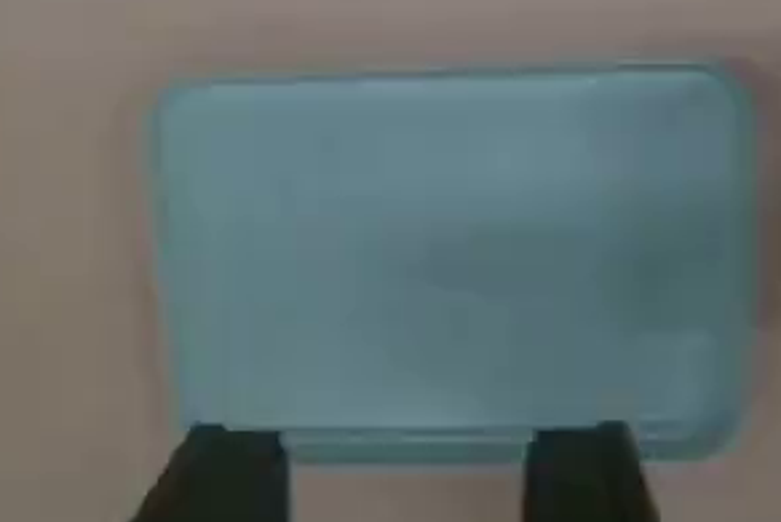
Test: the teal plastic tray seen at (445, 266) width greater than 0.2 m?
yes
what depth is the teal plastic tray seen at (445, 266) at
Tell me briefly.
The distance between the lens and the teal plastic tray seen at (445, 266) is 0.621 m.
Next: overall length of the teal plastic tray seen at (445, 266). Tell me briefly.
The longest measurement of the teal plastic tray seen at (445, 266) is around 0.357 m.
